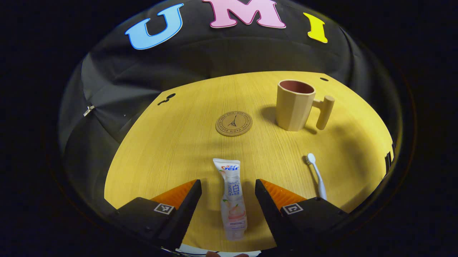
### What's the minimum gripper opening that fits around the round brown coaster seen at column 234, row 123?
~0.087 m

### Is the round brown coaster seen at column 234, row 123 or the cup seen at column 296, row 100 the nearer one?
the cup

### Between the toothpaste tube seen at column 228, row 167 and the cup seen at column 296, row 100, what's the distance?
~0.168 m

